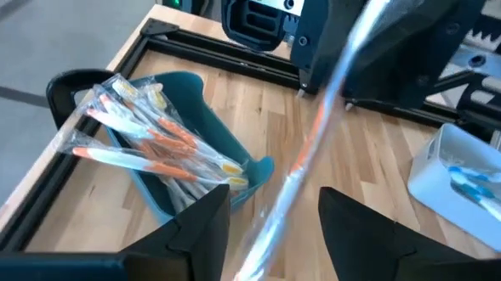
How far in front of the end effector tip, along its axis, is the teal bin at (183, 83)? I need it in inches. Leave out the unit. 12
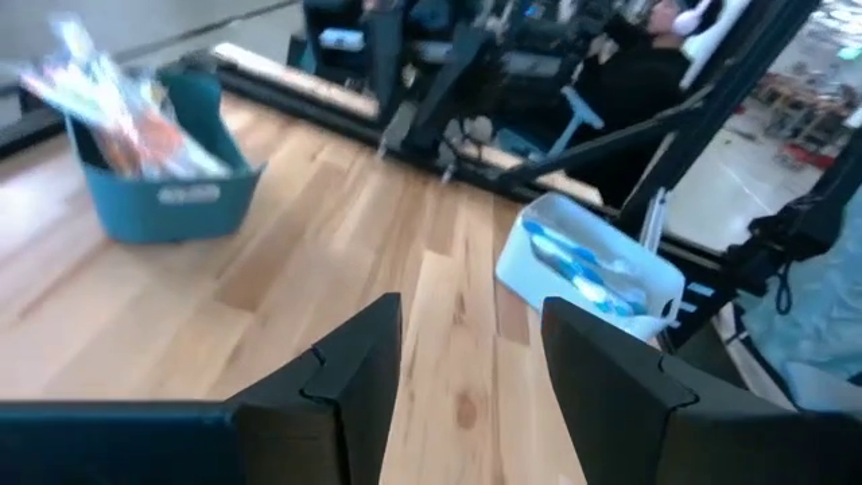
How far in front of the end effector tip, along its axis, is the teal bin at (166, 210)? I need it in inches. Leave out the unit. 10
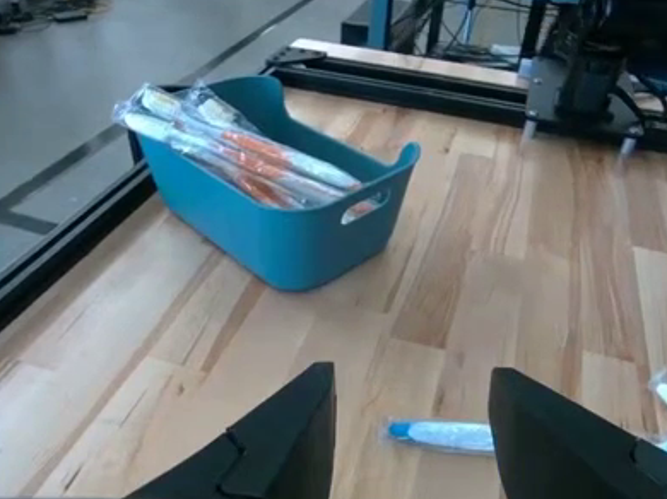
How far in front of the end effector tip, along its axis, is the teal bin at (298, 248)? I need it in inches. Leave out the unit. 10
